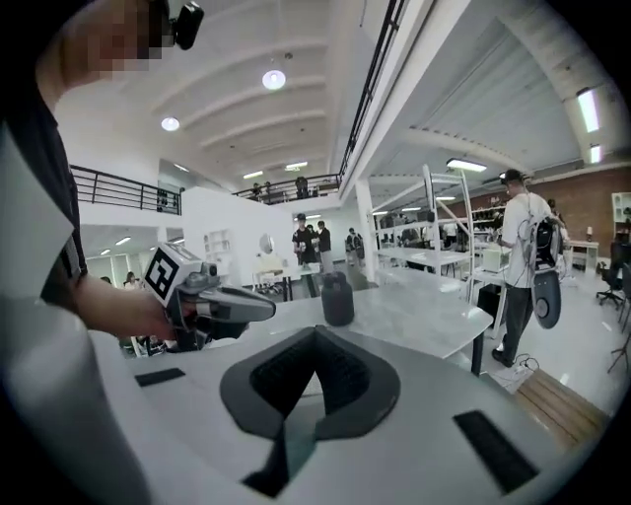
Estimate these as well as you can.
* **closer to viewer the surface at (410,323) vs the surface at (361,154):** the surface at (410,323)
* **closer to viewer the surface at (306,189) vs the surface at (195,212):** the surface at (195,212)
* **closer to viewer the surface at (180,201) vs the surface at (297,123):** the surface at (180,201)
* **true distance the surface at (180,201) to the surface at (195,212):** 3 feet
* **range the surface at (297,123) to the surface at (306,189):** 9 feet
* **sensor-to-surface at (284,212) distance:** 14 feet
* **the surface at (410,323) to the surface at (361,154) straight line:** 9 feet
